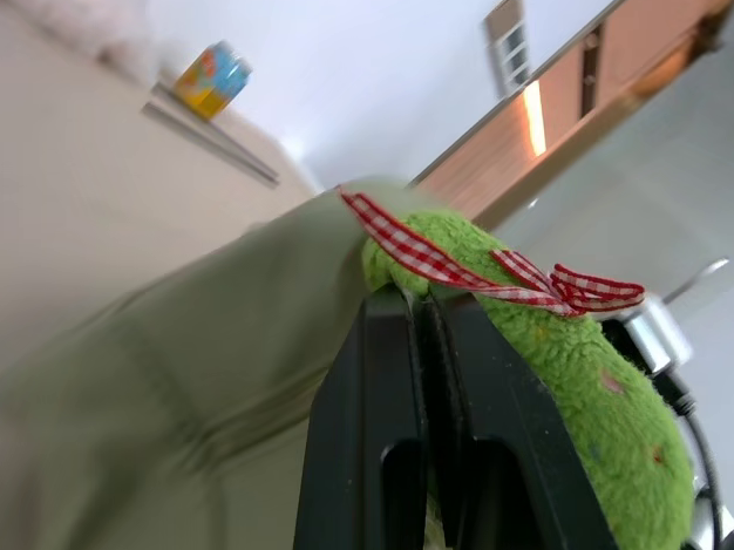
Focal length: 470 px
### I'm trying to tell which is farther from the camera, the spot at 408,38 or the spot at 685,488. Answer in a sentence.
Of the spot at 408,38 and the spot at 685,488, the one with the larger depth is the spot at 408,38.

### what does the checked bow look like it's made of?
It looks like woven fabric ribbon.

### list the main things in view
black gripper jaws, fuzzy green item, checked ribbon, grey-green fabric, yellow and blue object, cable

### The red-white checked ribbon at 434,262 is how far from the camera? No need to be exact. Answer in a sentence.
Relative to the camera, the red-white checked ribbon at 434,262 sits at a depth of 10 cm.

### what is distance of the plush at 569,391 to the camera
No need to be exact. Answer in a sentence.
The distance from the camera to the plush at 569,391 is 9 cm.

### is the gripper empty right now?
No, it's holding a fuzzy green item.

